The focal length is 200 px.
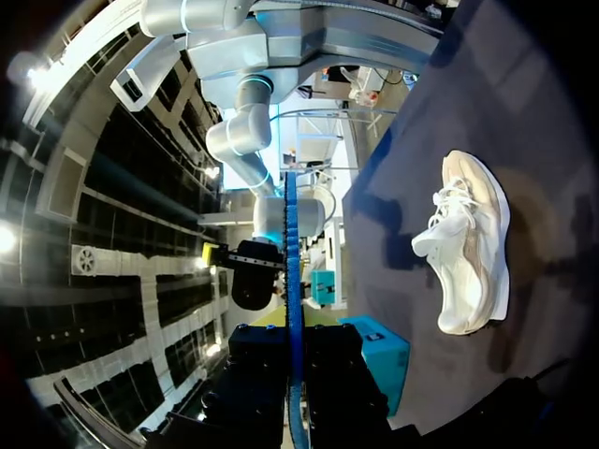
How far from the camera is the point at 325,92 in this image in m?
2.45

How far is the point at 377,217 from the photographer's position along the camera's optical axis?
0.68 metres

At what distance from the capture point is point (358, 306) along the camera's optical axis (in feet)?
2.82

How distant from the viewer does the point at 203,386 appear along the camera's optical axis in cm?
507.3

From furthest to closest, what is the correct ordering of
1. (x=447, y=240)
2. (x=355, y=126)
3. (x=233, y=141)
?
(x=355, y=126) > (x=233, y=141) > (x=447, y=240)

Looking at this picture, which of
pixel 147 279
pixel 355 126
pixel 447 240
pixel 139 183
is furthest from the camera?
pixel 147 279

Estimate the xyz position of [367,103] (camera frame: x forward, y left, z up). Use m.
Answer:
(2.025, -0.881, 1.591)

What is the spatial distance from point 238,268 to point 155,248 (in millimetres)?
5224

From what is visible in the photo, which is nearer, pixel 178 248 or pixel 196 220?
pixel 178 248

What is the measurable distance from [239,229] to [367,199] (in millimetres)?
6810

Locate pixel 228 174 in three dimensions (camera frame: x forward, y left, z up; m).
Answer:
(2.086, 0.777, 0.618)

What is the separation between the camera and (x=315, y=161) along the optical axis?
4128 millimetres

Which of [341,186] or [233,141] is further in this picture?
[341,186]

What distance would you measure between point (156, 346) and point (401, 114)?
6066 mm

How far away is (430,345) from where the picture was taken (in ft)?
1.07

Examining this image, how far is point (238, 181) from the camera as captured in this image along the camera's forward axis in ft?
6.85

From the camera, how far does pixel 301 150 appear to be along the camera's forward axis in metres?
3.75

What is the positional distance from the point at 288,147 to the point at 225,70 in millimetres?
3428

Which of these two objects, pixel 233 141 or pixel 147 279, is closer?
pixel 233 141

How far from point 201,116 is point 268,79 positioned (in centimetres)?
609.4

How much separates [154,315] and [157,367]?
4.950ft

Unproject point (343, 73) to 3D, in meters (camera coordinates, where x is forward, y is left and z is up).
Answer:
(1.794, -0.546, 1.876)

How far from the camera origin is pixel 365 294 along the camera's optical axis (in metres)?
0.79
